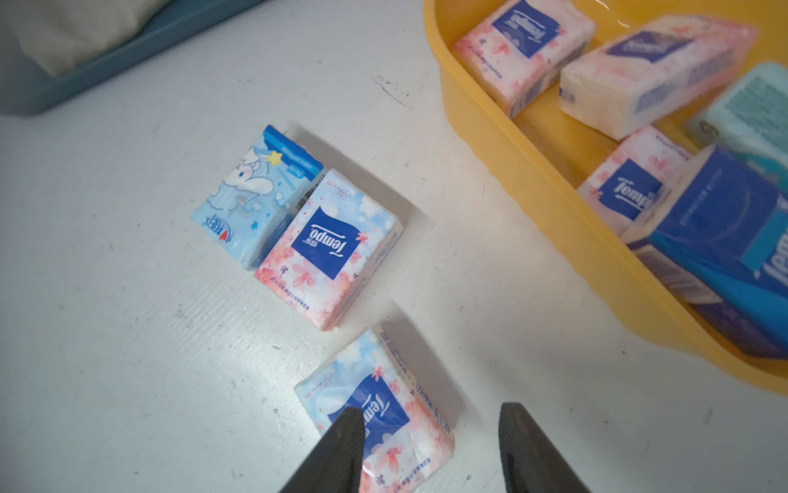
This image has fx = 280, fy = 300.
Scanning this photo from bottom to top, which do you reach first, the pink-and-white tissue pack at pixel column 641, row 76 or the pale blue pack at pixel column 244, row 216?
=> The pale blue pack.
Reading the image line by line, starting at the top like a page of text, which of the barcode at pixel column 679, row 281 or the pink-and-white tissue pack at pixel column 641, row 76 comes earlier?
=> The pink-and-white tissue pack.
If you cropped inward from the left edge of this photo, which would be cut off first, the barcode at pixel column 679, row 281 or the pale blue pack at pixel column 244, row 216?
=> The pale blue pack.
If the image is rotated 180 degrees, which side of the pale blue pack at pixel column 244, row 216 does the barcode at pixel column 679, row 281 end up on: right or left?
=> Left.
